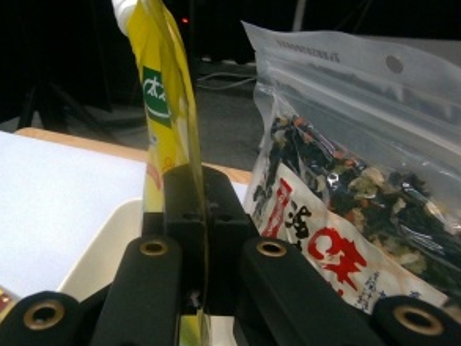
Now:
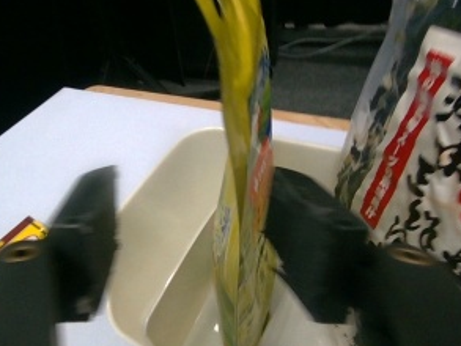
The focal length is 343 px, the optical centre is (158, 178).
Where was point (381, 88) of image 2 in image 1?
[259, 186]
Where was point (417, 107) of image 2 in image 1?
[277, 212]
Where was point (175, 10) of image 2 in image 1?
[101, 42]
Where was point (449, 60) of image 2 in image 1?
[290, 189]
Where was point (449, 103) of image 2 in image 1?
[290, 216]
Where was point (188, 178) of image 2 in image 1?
[121, 239]
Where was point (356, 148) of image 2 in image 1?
hidden
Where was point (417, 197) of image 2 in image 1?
hidden
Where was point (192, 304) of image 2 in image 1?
out of view
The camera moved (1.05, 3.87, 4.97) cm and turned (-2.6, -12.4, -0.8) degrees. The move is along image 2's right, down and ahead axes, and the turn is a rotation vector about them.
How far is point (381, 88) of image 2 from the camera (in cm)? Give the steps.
In image 1: (259, 186)
Lens distortion: small
Without the rotation = (259, 186) rotated by (2.6, 12.4, 0.8) degrees = (347, 172)
Parallax in y = 172 - 88 = 84 px
Pixels from centre = 172 - 178 = -6 px
Depth = (focal length * move down - pixels from centre * move ahead) / parallax = (343 * 3.87 - (-6) * 4.97) / 84 = (1327.41 - (-29.82)) / 84 = 1357.23 / 84 = 16.2 cm
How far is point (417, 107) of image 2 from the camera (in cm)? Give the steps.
In image 1: (277, 212)
Lens distortion: small
Without the rotation = (277, 212) rotated by (2.6, 12.4, 0.8) degrees = (367, 201)
Parallax in y = 201 - 107 = 94 px
Pixels from centre = 201 - 178 = 23 px
Depth = (focal length * move down - pixels from centre * move ahead) / parallax = (343 * 3.87 - 23 * 4.97) / 94 = (1327.41 - 114.31) / 94 = 1213.1 / 94 = 12.9 cm
